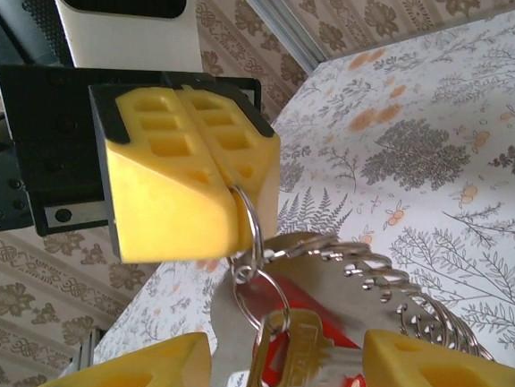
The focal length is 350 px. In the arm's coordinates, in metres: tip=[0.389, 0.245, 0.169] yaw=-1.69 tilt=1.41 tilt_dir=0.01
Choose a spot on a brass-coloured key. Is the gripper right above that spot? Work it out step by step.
Brass-coloured key: pixel (293, 372)
Spot straight below the gripper: (286, 347)
Error right in the picture ≈ 0.001 m
Error up in the picture ≈ -0.006 m
Picture right, in the arm's axes = (cos(yaw), sin(yaw)) = (cos(-1.69), sin(-1.69)) = (-0.119, -0.993)
Picture up, in the arm's axes = (-sin(yaw), cos(yaw)) = (0.993, -0.119)
Move = error right × picture right + error up × picture up = 0.001 × (-0.119, -0.993) + (-0.006) × (0.993, -0.119) = (-0.006, 0.000) m
Goal = tip + move = (0.389, 0.245) + (-0.006, 0.000) = (0.383, 0.245) m
Length of the move = √((-0.006)² + 0.000²) = 0.006 m
Lined up (within 0.02 m)? 0.006 < 0.02, so yes
